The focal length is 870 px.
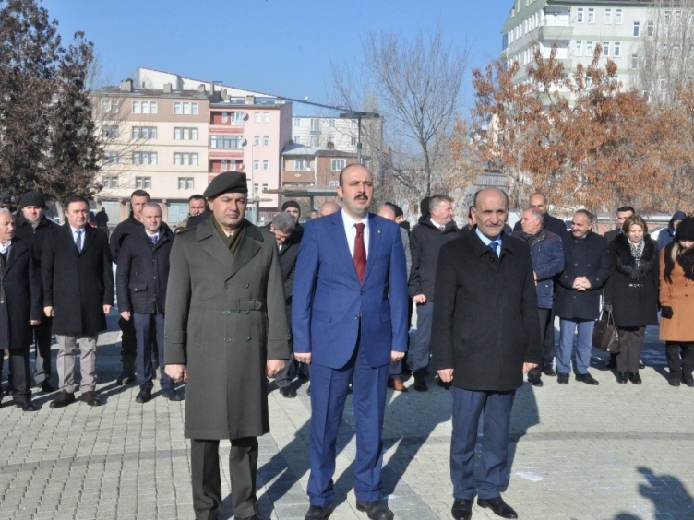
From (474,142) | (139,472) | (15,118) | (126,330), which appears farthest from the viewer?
(474,142)

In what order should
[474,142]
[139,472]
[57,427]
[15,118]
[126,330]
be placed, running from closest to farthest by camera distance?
[139,472], [57,427], [126,330], [15,118], [474,142]

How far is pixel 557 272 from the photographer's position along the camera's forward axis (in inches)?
399

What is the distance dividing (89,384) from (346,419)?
2.85m

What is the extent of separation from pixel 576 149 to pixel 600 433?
21522 millimetres

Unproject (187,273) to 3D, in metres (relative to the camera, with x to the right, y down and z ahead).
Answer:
(-0.98, 0.08, 5.39)

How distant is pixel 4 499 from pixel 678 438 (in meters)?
5.64

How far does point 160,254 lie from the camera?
946 centimetres

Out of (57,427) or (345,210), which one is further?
(57,427)

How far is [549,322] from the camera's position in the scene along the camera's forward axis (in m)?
10.7

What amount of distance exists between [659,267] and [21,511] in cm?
808

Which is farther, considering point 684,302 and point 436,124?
point 436,124

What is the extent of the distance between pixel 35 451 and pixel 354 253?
347 cm

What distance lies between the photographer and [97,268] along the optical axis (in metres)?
9.30

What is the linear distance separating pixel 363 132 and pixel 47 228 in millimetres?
29034

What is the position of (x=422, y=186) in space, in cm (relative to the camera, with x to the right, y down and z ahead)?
(314, -306, 3638)

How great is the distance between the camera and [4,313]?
8.73m

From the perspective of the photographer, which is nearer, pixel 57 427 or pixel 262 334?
pixel 262 334

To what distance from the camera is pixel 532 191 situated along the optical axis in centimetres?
2924

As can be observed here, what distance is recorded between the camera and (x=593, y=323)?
10.7 metres

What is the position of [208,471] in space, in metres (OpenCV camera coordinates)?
(-0.86, 1.31, 5.40)

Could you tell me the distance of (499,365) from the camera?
5.67m

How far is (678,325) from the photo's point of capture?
34.6 ft
